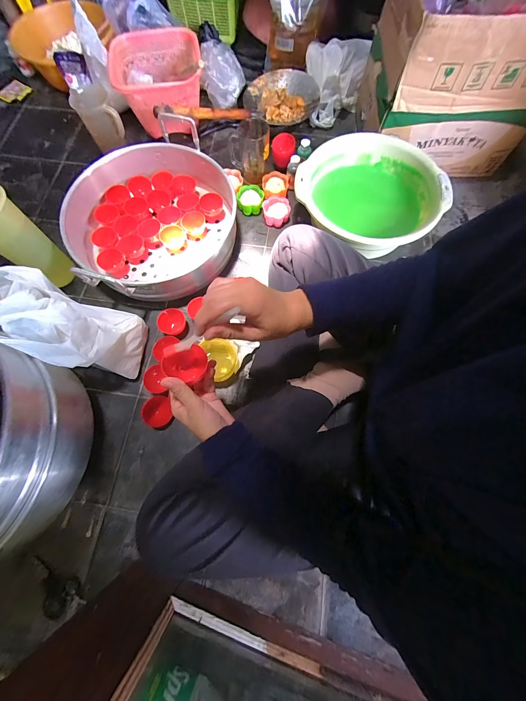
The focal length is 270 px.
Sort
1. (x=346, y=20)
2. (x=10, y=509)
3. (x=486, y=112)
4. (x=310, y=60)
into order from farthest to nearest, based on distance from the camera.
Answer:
(x=346, y=20)
(x=310, y=60)
(x=486, y=112)
(x=10, y=509)

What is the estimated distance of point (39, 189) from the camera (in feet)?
2.283

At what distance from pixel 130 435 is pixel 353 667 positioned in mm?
498

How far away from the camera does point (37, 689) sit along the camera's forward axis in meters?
0.230

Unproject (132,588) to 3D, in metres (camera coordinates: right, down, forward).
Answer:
(-0.183, 0.333, 0.378)

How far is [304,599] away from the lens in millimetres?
450

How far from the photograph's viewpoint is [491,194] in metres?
0.702

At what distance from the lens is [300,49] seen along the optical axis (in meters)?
0.740

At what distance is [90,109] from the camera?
24.79 inches

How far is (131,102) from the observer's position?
26.34 inches

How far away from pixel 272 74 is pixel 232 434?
0.971 meters

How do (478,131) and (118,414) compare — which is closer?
(118,414)

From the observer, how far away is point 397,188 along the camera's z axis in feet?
2.236

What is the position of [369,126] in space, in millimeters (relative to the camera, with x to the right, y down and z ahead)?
(257, -542, 654)

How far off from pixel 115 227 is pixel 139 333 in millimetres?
293

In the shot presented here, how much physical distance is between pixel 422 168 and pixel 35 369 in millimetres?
850

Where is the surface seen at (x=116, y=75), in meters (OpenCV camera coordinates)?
(-0.381, -0.716, 0.703)

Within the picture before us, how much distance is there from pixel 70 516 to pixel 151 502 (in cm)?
25.2

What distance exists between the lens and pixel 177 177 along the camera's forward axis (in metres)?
0.662

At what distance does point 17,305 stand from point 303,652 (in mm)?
632

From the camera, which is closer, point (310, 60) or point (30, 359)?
point (30, 359)

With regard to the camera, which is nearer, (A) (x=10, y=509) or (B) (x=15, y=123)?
(A) (x=10, y=509)

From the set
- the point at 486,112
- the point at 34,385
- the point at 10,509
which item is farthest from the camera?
the point at 486,112
